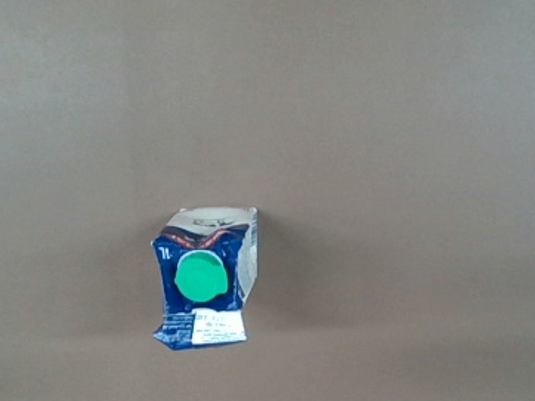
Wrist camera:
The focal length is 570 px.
Width-wise, the round green cap comes in at 1.3 in.
From where the picture was taken, the round green cap is about 14.6 in away.
